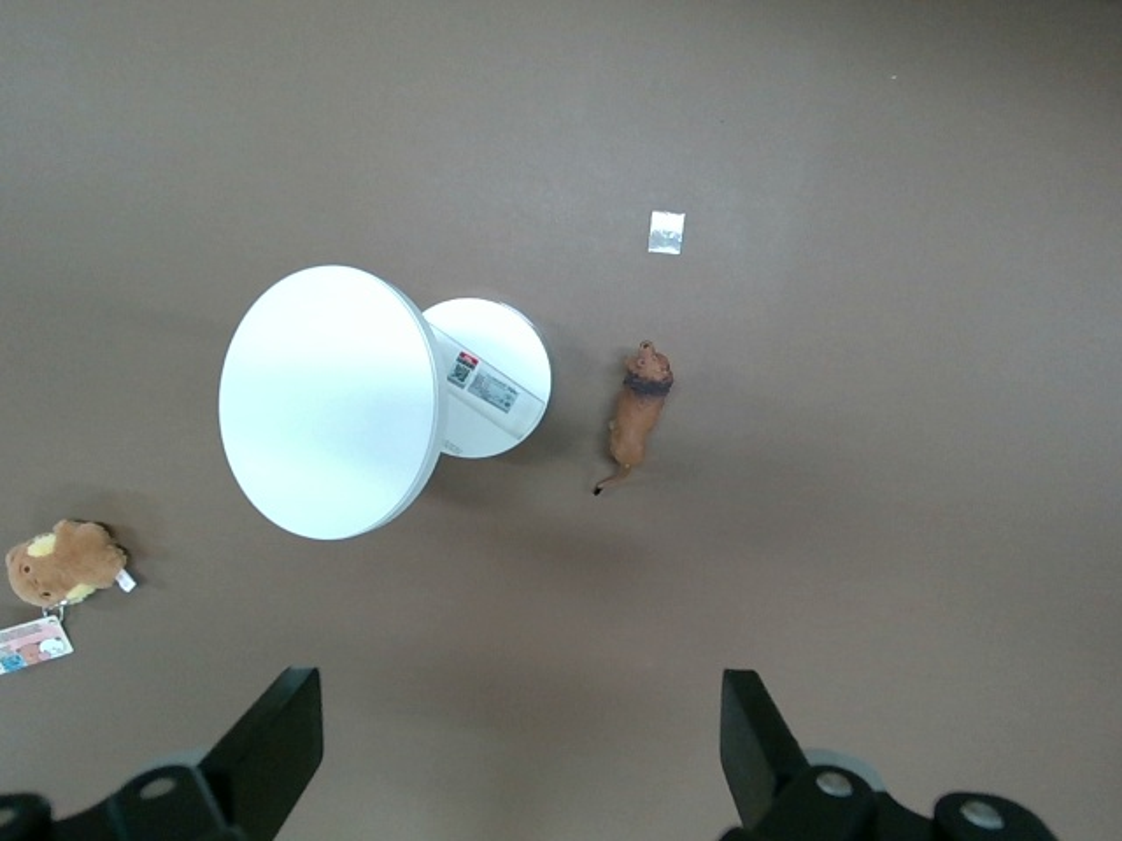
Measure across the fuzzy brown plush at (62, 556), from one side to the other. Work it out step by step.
Physical span ≈ 5.7 cm
Edges: (51, 533), (82, 598)
Span in the image = √((82 - 51)² + (598 - 533)²) = 72 px
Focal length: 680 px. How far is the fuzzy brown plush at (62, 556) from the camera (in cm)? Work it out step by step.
Depth = focal length × physical span / span in the image = 680 × 5.7 / 72 = 53.8 cm
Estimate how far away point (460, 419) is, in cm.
49.6
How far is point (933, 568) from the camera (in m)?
0.553
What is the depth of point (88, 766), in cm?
59.7
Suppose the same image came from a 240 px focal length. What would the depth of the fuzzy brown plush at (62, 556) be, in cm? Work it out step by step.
Depth = focal length × physical span / span in the image = 240 × 5.7 / 72 = 19.0 cm
